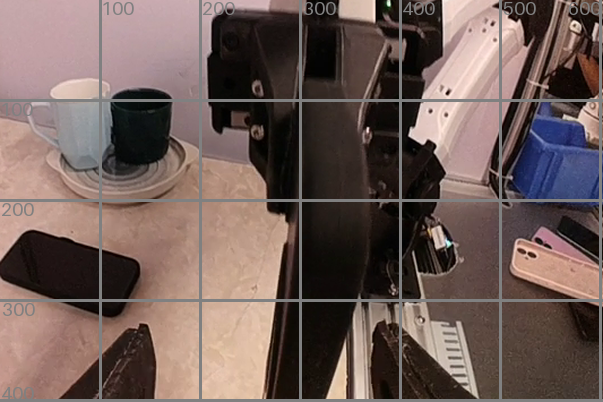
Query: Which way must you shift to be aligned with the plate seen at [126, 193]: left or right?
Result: Left
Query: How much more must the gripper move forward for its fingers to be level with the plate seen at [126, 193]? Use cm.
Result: About 34.6 cm
